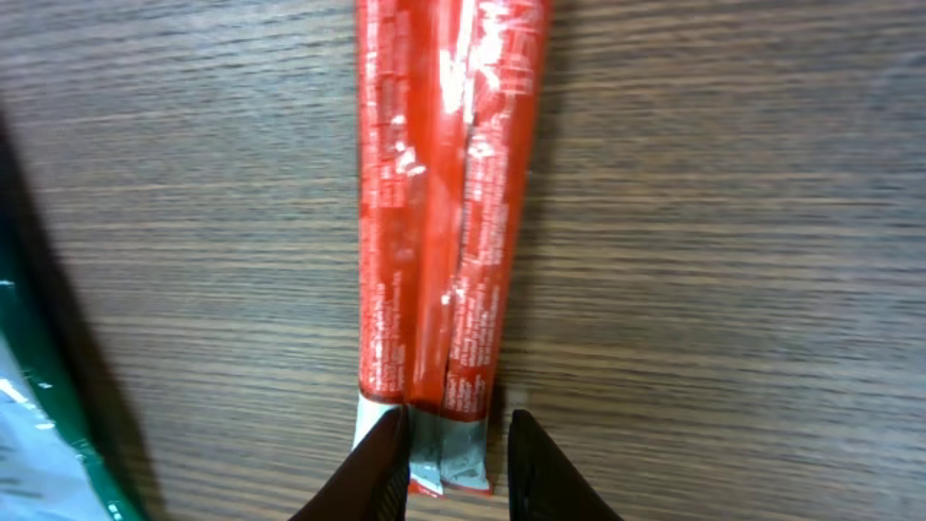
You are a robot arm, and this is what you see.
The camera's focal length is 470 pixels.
Q: For a student exercise: find the displacement, in the gripper frame, from the fingertips to the red packet seen at x=450, y=190.
A: 0.0in to the left, 1.9in up and 0.2in forward
